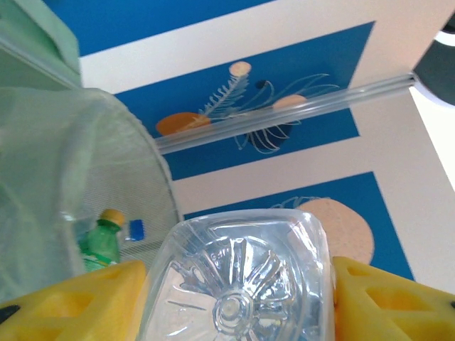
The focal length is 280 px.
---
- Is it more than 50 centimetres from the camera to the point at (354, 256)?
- Yes.
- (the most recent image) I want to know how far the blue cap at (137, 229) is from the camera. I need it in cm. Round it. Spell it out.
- Forty centimetres.
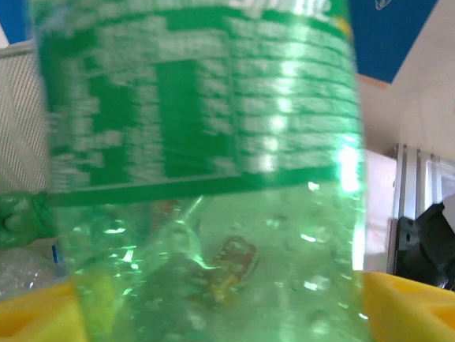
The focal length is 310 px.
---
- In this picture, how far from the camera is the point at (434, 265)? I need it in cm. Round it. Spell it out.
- Forty centimetres.
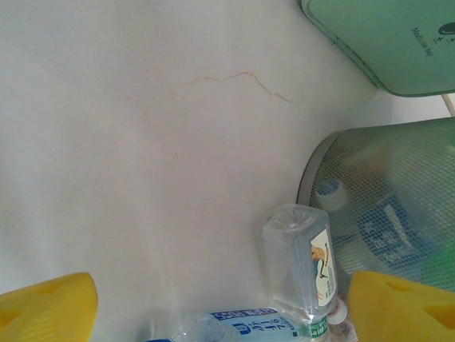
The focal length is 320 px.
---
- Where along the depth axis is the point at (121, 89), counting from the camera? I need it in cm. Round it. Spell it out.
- Twenty-three centimetres.
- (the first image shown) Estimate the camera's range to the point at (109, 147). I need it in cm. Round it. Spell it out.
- Thirty-five centimetres.
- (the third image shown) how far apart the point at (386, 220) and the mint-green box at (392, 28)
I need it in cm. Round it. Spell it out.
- Twenty centimetres.
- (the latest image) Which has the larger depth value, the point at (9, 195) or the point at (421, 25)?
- The point at (421, 25).
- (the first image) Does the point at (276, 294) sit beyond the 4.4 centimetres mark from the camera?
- Yes.
